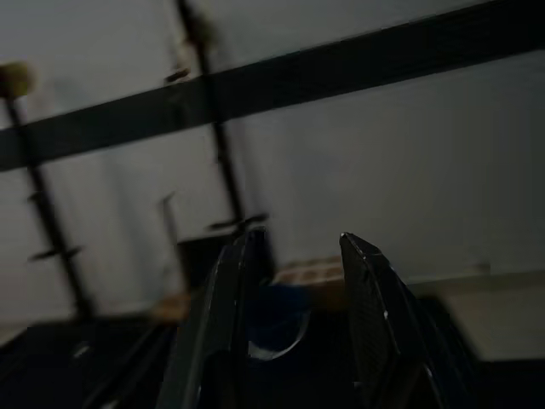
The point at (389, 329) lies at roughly 3in from the camera.
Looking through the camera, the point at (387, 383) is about 3in away.
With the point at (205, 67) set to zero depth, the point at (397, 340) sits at -44in.
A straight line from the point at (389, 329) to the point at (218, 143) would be 46in long.
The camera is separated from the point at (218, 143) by 47in.
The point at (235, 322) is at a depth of 3in.
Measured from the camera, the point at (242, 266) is 3in away.
